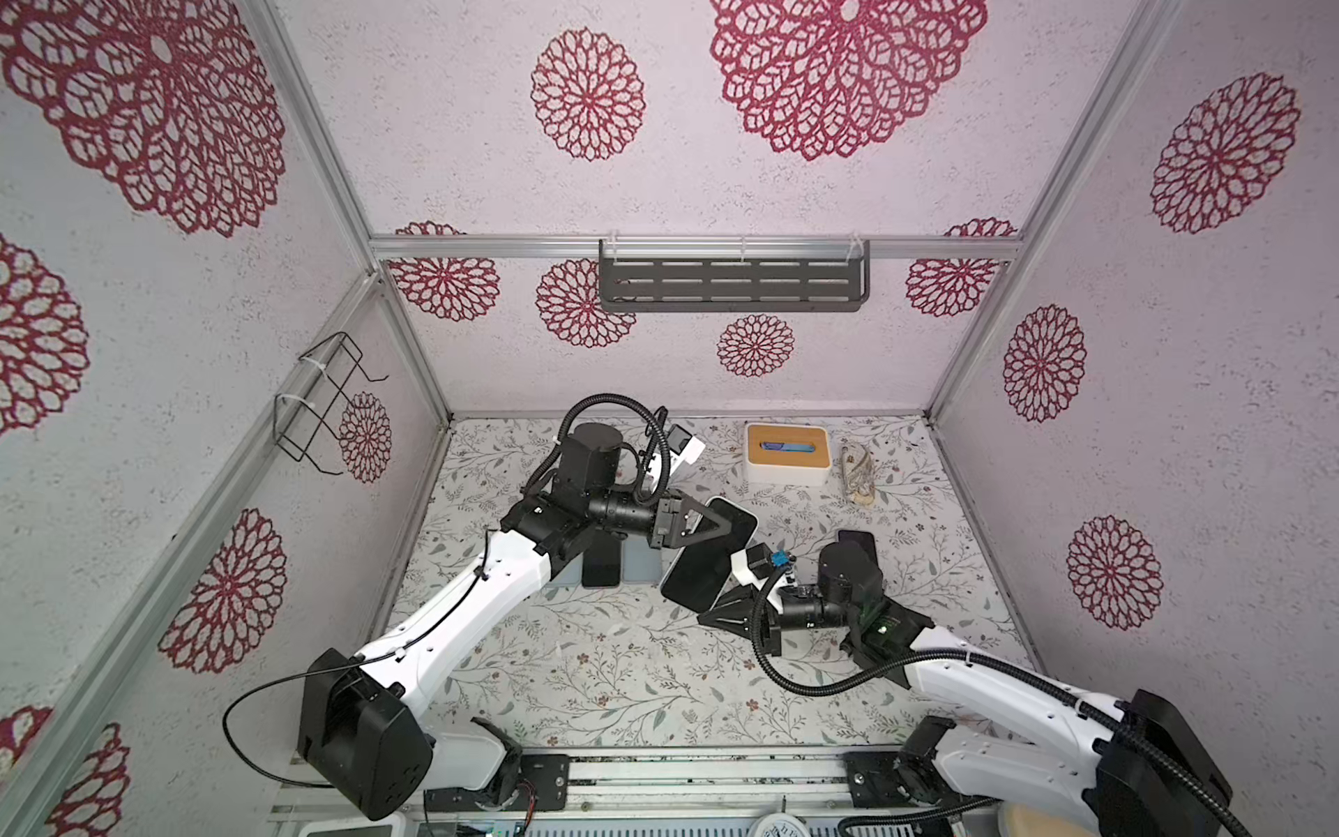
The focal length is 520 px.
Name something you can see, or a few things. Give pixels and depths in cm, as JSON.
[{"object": "white tissue box wooden lid", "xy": [776, 454], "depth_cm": 110.8}, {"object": "map print glasses case", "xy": [856, 464], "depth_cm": 110.4}]
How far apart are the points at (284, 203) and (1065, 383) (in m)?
1.264
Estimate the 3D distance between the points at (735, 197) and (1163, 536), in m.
0.816
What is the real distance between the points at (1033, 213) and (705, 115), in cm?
59.8
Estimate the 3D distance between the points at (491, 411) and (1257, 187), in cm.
130.6
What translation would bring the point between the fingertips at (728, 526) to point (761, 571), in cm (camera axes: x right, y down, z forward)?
3.2, 4.5, -5.4
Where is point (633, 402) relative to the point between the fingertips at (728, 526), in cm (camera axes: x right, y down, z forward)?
-11.2, -14.3, -12.7
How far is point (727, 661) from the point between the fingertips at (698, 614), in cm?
23.9
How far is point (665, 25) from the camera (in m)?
0.714
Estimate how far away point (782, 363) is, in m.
1.194
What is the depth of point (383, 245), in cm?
93.0
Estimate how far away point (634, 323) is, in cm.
109.9
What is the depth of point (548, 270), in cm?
99.8
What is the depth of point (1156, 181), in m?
0.716
